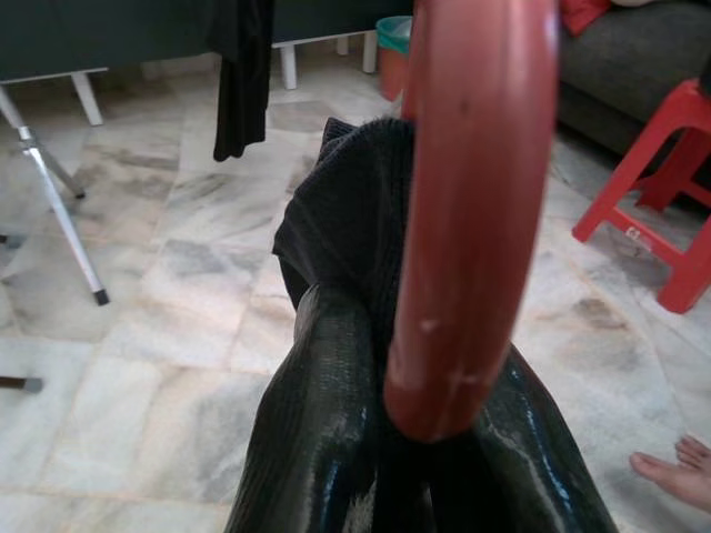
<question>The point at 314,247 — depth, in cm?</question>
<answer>9 centimeters from the camera.</answer>
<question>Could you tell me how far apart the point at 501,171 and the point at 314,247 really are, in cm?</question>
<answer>Approximately 5 centimeters.</answer>
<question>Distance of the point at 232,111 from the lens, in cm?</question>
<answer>It's roughly 109 centimeters from the lens.</answer>
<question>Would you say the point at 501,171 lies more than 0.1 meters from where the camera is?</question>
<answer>No.</answer>
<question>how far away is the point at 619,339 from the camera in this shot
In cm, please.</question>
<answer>Roughly 98 centimeters.</answer>
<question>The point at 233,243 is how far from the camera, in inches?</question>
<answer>Its depth is about 44 inches.</answer>
